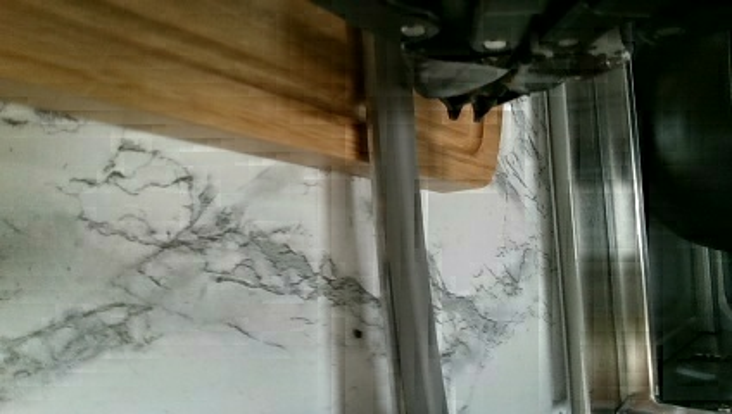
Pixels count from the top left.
depth difference (the spot at (591,168) farther than the spot at (437,228)):
6.6 centimeters
more remote of the spot at (144,35) and the spot at (372,54):
the spot at (372,54)
camera-to-spot at (261,97) distance:
16.0 centimeters
the spot at (624,368) range from camera:
30.4 centimeters
